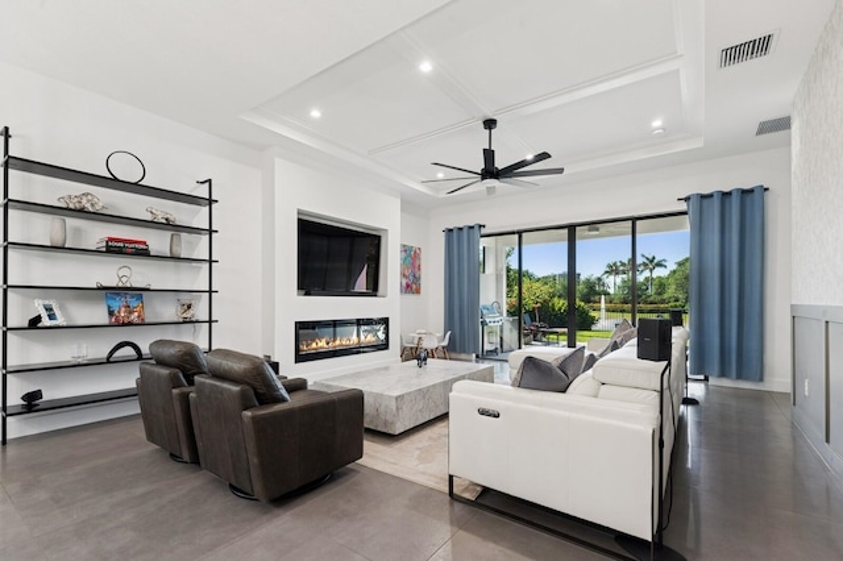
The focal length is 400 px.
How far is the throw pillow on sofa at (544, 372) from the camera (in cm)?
217.6
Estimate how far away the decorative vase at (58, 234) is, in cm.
345.3
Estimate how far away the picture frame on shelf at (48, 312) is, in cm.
342.2
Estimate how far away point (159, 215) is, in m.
4.14
